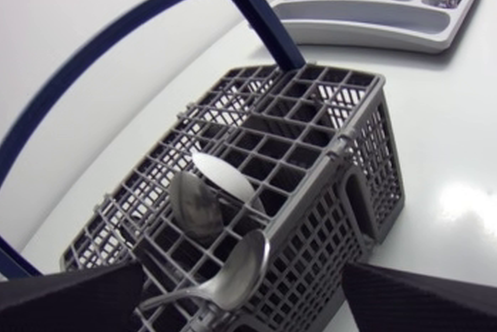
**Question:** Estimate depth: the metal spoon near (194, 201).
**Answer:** 14.4 centimetres

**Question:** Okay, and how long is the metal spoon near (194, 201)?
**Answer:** 3.2 centimetres

